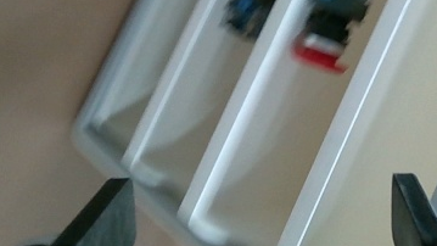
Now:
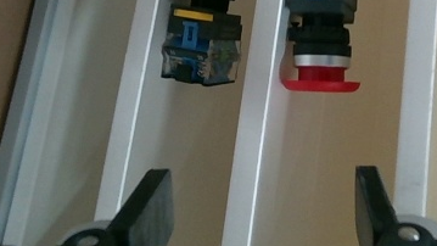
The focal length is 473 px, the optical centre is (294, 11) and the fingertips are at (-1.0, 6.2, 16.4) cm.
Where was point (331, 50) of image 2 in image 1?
[330, 41]
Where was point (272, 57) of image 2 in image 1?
[276, 35]
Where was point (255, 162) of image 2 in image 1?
[245, 100]
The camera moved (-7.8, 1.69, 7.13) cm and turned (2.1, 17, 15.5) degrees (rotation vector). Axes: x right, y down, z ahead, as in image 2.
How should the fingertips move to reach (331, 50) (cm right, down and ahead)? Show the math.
In image 1: (330, 41)
Lens distortion: small
Corrected for the turn = (330, 41) rotated by (-2.1, -17, -15.5) degrees = (199, 67)
Parallax in x = 199 - 331 = -132 px
Pixels from centre = 199 - 294 = -95 px
Depth = (focal length · move right - pixels from centre · move ahead) / parallax = (473 · (-7.8) - (-95) · 7.13) / (-132) = (-3689.4 - (-677.35)) / (-132) = -3012.05 / (-132) = 22.8 cm
Right of the camera = (x - centre x) · depth / focal length = (331 - 294) · 22.8 / 473 = 1.8 cm
Down from the camera = (y - centre y) · depth / focal length = (50 - 11) · 22.8 / 473 = 1.9 cm
From the fingertips = (right, down, depth) - fingertips = (1.8, 1.9, 22.8) - (-1.0, 6.2, 16.4) = (2.8, -4.3, 6.4) cm
Would the fingertips close on that exact spot? no
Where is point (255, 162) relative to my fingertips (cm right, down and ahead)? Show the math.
In image 1: (245, 100)
Lens distortion: small
Corrected for the turn = (245, 100) rotated by (-2.1, -17, -15.5) degrees = (126, 156)
Parallax in x = 126 - 255 = -129 px
Pixels from centre = 126 - 294 = -168 px
Depth = (focal length · move right - pixels from centre · move ahead) / parallax = (473 · (-7.8) - (-168) · 7.13) / (-129) = (-3689.4 - (-1197.84)) / (-129) = -2491.56 / (-129) = 19.3 cm
Right of the camera = (x - centre x) · depth / focal length = (255 - 294) · 19.3 / 473 = -1.6 cm
Down from the camera = (y - centre y) · depth / focal length = (162 - 11) · 19.3 / 473 = 6.2 cm
From the fingertips = (right, down, depth) - fingertips = (-1.6, 6.2, 19.3) - (-1.0, 6.2, 16.4) = (-0.6, 0.0, 2.9) cm
Would the fingertips close on that exact spot? no
